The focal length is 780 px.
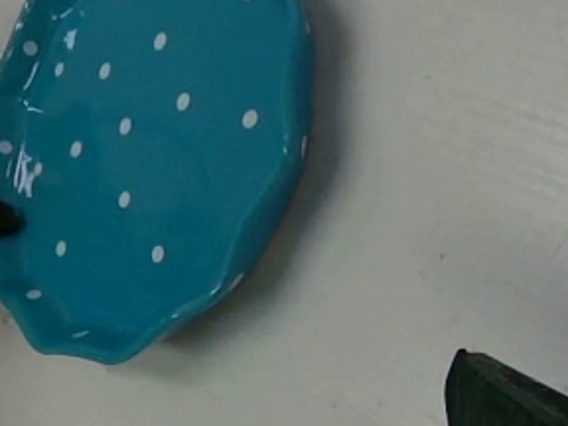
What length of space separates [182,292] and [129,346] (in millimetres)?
29

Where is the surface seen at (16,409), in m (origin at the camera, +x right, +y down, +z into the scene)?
(-0.133, 0.098, 0.372)

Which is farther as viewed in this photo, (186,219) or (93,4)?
(93,4)

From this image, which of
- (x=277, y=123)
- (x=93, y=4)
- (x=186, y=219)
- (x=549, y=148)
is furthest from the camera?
(x=93, y=4)

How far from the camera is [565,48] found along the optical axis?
0.219 m

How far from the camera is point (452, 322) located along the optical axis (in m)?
0.227

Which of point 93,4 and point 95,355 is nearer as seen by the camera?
point 95,355

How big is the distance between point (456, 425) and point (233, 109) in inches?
6.57

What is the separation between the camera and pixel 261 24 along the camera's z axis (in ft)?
0.920

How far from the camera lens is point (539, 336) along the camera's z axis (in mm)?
211

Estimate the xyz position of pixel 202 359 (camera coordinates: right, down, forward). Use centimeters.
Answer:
(-3.1, 5.6, 29.2)

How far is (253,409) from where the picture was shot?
0.272m

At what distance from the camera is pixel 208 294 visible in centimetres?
25.8

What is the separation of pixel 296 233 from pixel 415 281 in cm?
5.0

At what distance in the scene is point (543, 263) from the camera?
0.700 feet

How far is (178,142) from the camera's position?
30.0cm

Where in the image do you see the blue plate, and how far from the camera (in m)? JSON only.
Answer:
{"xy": [146, 127], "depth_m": 0.314}
